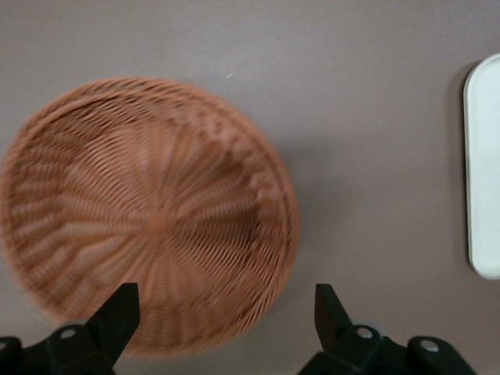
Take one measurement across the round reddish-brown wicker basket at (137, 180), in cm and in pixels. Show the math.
Actual size ≈ 28.7 cm
Edges: (6, 155), (290, 270)
Apparent size = √((290 − 6)² + (270 − 155)²) = 306 px
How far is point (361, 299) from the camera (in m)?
0.390
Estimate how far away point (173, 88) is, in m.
0.261
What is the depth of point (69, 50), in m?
0.301
